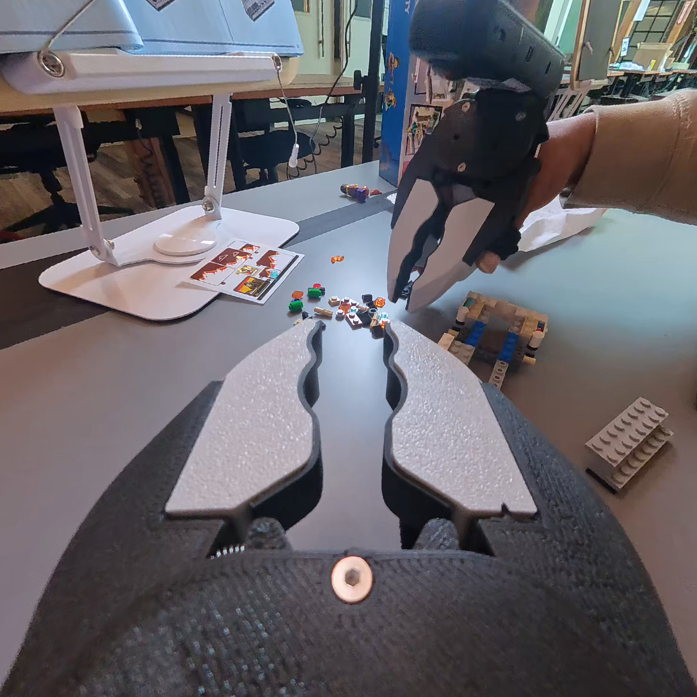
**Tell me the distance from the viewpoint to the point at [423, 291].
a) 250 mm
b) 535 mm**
a) 250 mm

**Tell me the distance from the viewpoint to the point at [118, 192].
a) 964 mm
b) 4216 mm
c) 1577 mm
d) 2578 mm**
d) 2578 mm

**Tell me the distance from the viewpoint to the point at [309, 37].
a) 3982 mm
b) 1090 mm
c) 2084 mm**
a) 3982 mm

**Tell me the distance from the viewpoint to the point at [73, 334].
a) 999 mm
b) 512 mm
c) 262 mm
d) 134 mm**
c) 262 mm

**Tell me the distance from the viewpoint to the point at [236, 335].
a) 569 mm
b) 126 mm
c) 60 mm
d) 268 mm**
d) 268 mm

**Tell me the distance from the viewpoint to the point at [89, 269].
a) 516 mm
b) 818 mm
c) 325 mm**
c) 325 mm

